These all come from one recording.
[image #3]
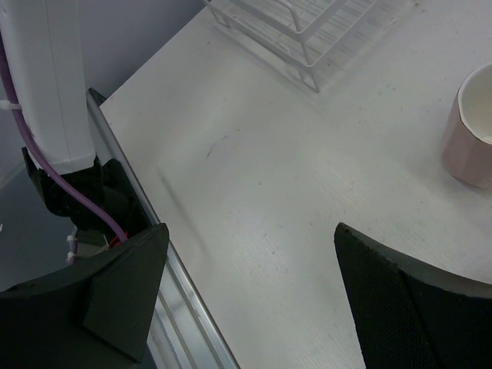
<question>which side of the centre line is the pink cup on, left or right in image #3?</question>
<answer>right</answer>
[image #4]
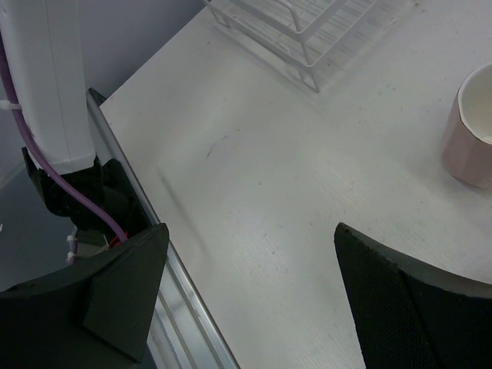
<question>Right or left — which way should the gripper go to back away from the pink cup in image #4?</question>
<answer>left</answer>
